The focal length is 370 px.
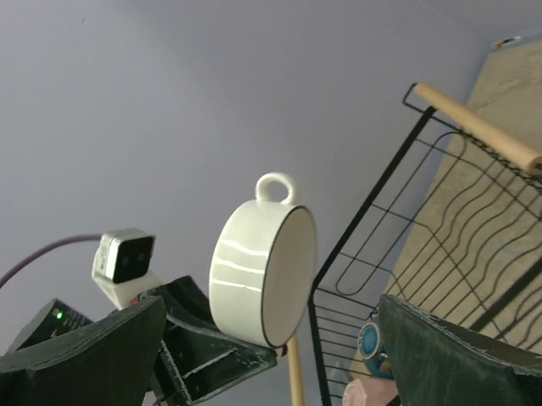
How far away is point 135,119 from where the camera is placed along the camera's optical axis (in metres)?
0.643

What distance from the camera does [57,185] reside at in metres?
0.643

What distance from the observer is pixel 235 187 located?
69.6cm

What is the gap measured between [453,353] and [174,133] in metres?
0.635

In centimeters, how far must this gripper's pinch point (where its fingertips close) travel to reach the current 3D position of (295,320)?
15.9

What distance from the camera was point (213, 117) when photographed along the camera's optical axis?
26.14 inches

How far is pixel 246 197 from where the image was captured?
0.704 meters

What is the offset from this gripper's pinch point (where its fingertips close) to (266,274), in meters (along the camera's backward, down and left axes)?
(-0.096, 0.009, 0.002)

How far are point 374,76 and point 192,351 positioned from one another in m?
0.599

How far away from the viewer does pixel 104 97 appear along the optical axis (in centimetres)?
62.8

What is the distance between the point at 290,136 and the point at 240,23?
21.5 cm

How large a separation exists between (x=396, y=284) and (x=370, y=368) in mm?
202

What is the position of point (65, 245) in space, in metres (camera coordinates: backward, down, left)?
(-0.663, 0.078, 0.372)

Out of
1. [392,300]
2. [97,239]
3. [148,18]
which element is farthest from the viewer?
[97,239]

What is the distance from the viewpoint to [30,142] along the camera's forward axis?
0.622 metres

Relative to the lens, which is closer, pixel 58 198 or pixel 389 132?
pixel 58 198

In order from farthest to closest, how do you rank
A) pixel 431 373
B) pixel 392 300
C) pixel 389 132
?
pixel 389 132 > pixel 392 300 > pixel 431 373

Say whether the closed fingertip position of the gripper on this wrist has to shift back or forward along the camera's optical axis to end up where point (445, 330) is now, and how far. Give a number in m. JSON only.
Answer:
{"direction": "back", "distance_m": 0.051}

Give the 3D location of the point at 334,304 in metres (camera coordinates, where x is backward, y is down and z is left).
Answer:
(-0.747, 0.207, -0.129)

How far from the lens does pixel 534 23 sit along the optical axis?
1.976 ft

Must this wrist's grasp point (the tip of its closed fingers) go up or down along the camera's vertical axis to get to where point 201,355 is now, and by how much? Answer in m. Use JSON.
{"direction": "down", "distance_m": 0.086}

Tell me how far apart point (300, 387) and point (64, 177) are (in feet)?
1.736

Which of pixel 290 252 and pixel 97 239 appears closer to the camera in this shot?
pixel 290 252

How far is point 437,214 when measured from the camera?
0.687 metres

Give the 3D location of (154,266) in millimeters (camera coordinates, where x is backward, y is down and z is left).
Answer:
(-700, 122, 222)

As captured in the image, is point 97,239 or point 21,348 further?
point 97,239

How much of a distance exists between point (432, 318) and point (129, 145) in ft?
2.083
